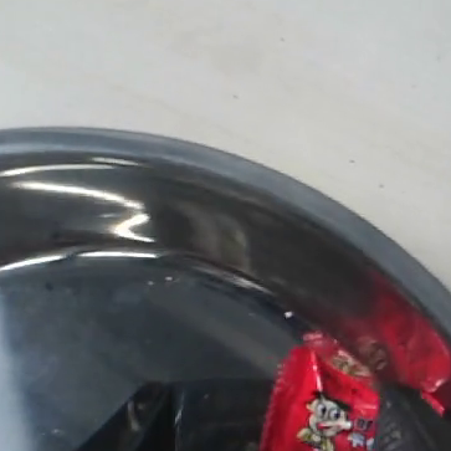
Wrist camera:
end effector approach offset of the steel bowl at column 259, row 178 (cm): 3.6
planar gripper move to the steel bowl at column 259, row 178 (cm): left 0.4 and up 4.2
